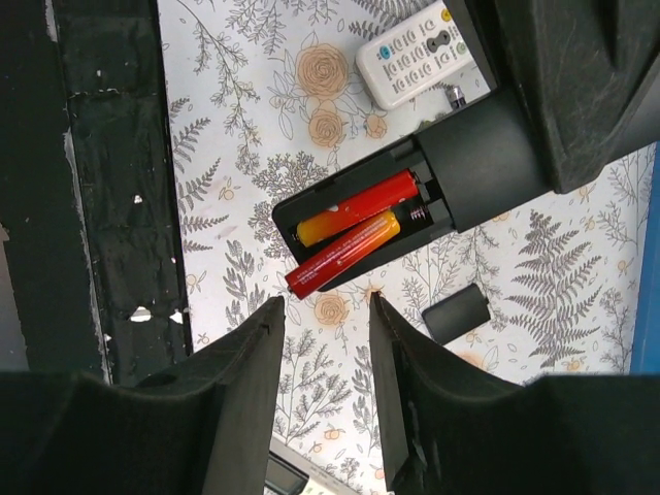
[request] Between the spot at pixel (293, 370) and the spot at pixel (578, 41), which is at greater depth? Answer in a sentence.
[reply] The spot at pixel (293, 370) is the farther one.
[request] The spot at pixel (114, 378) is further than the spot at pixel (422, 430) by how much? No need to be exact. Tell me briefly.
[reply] 26 cm farther.
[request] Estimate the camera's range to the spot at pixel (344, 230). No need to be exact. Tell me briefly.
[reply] Approximately 14 cm.
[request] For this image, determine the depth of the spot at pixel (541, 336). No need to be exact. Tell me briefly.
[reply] Somewhere near 38 cm.
